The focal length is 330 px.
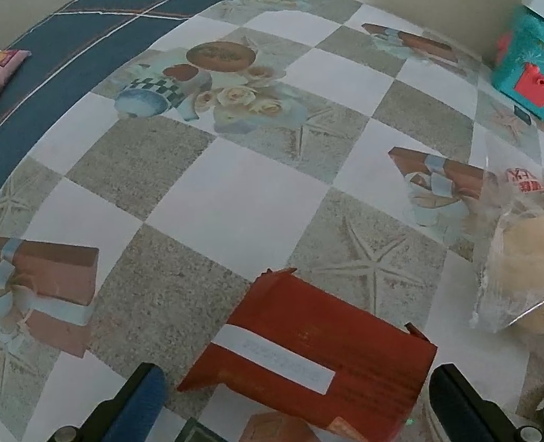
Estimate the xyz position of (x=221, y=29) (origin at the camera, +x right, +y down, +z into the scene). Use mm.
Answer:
(-44, -163, 238)

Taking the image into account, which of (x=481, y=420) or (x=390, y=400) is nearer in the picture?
(x=481, y=420)

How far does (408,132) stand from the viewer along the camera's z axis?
0.182 meters

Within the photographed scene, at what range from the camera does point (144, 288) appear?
0.417 ft

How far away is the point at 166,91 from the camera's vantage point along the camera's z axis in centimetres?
19.2

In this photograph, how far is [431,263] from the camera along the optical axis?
0.453 feet

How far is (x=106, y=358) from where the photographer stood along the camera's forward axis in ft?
0.364

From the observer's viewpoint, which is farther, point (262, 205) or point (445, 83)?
point (445, 83)

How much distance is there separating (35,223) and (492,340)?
24.0 centimetres

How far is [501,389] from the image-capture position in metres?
0.107

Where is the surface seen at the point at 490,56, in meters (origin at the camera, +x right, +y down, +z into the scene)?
(0.227, -0.191, 0.261)

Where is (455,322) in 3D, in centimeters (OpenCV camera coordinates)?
(8.3, 4.3, 12.4)

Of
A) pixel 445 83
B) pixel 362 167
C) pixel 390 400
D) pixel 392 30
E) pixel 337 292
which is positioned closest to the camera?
pixel 390 400

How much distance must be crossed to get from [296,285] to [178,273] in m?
0.055

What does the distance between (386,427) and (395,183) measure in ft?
0.391

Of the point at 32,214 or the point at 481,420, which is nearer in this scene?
the point at 481,420

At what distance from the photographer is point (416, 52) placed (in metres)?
0.244

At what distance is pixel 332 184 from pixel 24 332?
0.166m

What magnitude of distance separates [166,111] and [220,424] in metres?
0.167

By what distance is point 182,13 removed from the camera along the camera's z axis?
0.260 metres

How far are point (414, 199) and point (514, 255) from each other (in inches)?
2.73

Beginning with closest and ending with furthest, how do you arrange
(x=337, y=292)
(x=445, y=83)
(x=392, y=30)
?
(x=337, y=292), (x=445, y=83), (x=392, y=30)

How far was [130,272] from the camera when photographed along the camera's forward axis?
0.427ft
